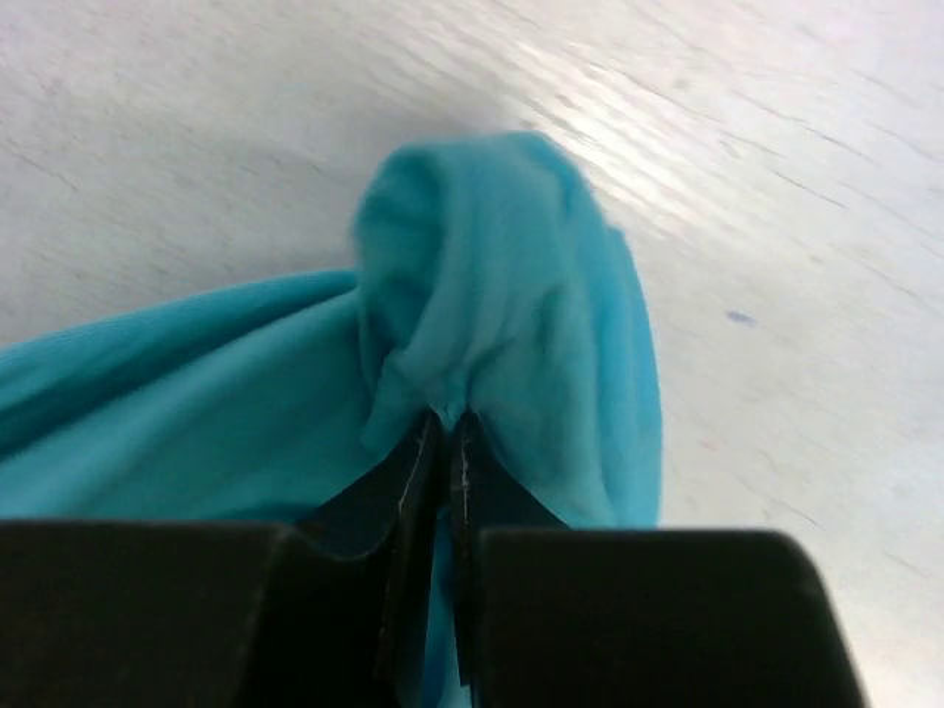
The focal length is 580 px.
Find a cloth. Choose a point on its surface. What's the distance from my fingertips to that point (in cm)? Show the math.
Where the fingertips would meet: pixel (447, 427), depth ~ 14.9 cm
Cloth: pixel (241, 401), depth ~ 17.1 cm
Ahead = object depth - fingertip depth = 17.1 - 14.9 = 2.2 cm
Right of the fingertips ~ -6.2 cm
Down from the fingertips ~ -0.5 cm
Straight-line distance = sqrt(ahead**2 + right**2 + down**2) = sqrt(2.2**2 + (-6.2)**2 + (-0.5)**2) = 6.6 cm
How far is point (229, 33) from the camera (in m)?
0.14
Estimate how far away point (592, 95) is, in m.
0.15
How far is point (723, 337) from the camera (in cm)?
18.0
